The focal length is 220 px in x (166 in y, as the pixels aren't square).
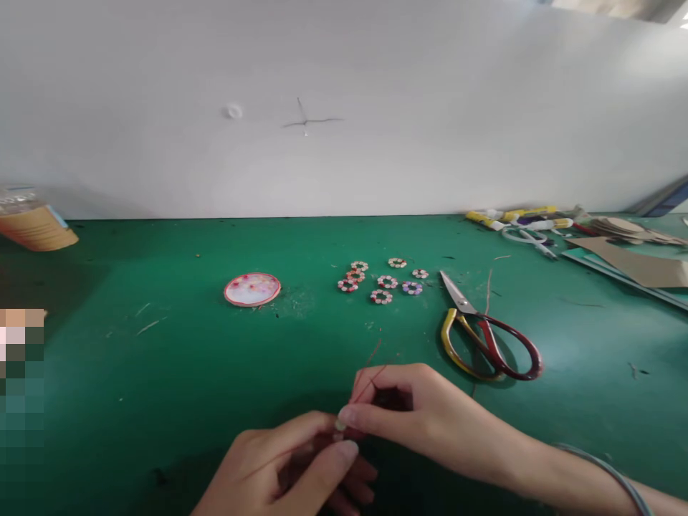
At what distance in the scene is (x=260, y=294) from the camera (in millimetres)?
300

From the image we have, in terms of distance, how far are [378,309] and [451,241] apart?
0.979 ft

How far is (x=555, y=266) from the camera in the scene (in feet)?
1.463

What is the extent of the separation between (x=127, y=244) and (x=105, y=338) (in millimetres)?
250

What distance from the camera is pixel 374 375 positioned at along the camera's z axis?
0.555ft

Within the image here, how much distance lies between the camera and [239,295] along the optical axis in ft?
0.973

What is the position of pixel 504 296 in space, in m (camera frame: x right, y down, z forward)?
(0.244, 0.078, 0.358)

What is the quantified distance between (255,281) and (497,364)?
0.318m

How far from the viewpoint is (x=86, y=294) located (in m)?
0.277

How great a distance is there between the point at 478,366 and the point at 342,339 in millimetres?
149

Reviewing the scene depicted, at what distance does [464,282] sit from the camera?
374 millimetres

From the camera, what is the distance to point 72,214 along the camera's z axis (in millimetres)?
400

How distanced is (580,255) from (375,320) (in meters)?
0.489

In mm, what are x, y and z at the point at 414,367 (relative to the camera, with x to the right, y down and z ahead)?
(52, 109, 171)

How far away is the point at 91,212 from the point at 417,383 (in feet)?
2.162

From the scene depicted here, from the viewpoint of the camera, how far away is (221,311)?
0.905ft

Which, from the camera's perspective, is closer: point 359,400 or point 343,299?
point 359,400

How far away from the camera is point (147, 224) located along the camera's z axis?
443 mm

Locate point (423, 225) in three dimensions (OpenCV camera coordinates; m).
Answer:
(0.191, -0.105, 0.557)
